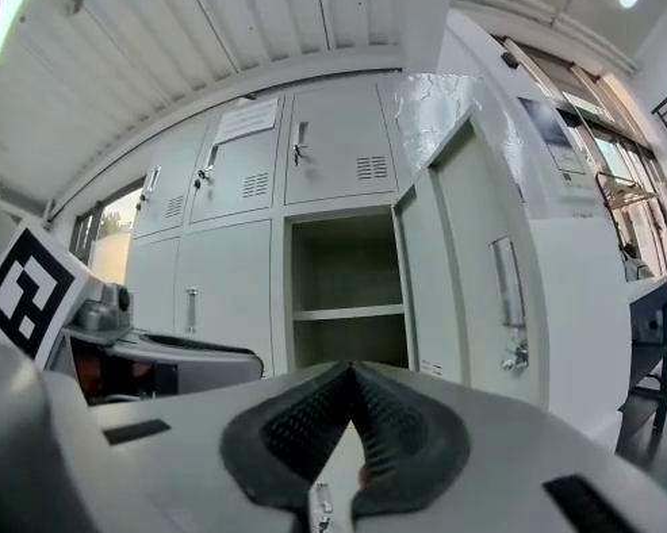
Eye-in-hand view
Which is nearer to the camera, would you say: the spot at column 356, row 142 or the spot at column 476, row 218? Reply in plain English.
In the depth comparison of the spot at column 356, row 142 and the spot at column 476, row 218, the closer one is the spot at column 476, row 218.
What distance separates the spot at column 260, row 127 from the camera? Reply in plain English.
Looking through the camera, the spot at column 260, row 127 is about 52.4 cm away.
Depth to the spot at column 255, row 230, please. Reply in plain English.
The camera is separated from the spot at column 255, row 230 by 45.5 cm.
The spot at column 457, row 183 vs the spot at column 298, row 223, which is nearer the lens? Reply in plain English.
Between the spot at column 457, row 183 and the spot at column 298, row 223, the one closer to the camera is the spot at column 457, row 183.
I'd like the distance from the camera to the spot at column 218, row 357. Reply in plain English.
From the look of it, the spot at column 218, row 357 is 11.8 cm from the camera.
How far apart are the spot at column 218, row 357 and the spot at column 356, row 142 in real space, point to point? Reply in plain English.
distance from the spot at column 218, row 357 to the spot at column 356, row 142 is roughly 51.2 cm
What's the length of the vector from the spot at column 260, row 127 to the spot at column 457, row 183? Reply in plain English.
distance from the spot at column 260, row 127 to the spot at column 457, row 183 is roughly 57.4 cm
